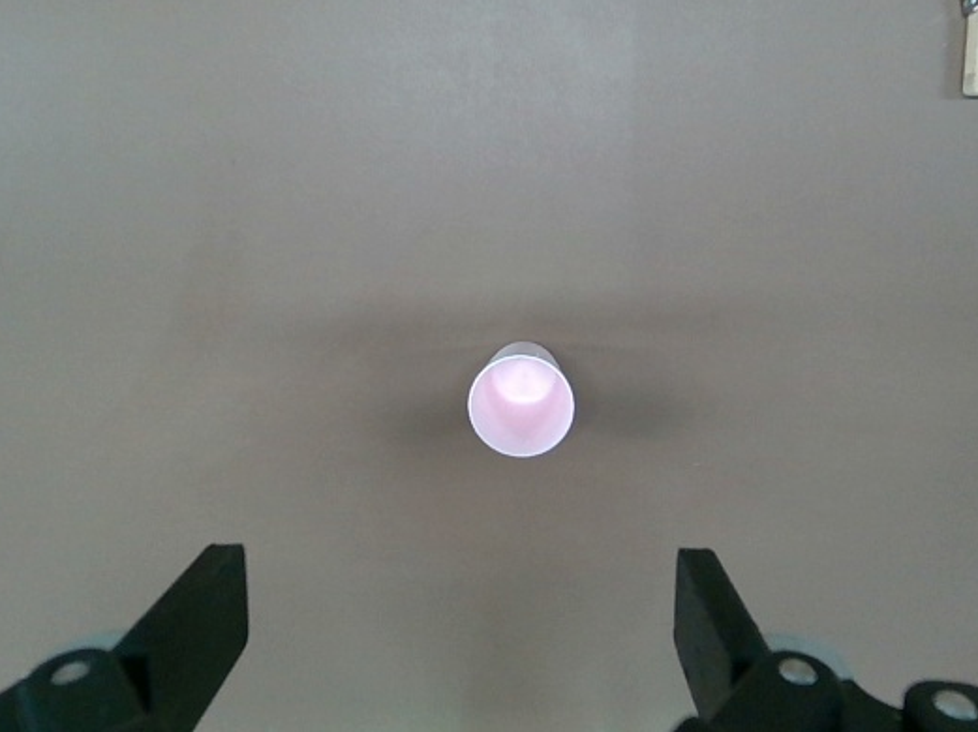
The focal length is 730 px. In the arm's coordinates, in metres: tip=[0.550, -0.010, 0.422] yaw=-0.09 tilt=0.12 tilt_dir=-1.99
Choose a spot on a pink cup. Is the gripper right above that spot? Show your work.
Pink cup: at (519, 402)
Spot straight below the gripper: (519, 258)
Error right in the picture ≈ -0.001 m
Error up in the picture ≈ -0.116 m
Picture right, in the arm's axes = (cos(yaw), sin(yaw)) = (cos(-0.09), sin(-0.09)) = (0.996, -0.090)
Picture up, in the arm's axes = (-sin(yaw), cos(yaw)) = (0.090, 0.996)
Move = error right × picture right + error up × picture up = -0.001 × (0.996, -0.090) + (-0.116) × (0.090, 0.996) = (-0.011, -0.115) m
New position = tip + move = (0.550, -0.010) + (-0.011, -0.115) = (0.539, -0.125) m
Length of the move = √((-0.011)² + (-0.115)²) = 0.116 m
Lined up (within 0.02 m)? 0.116 ≥ 0.02, so no
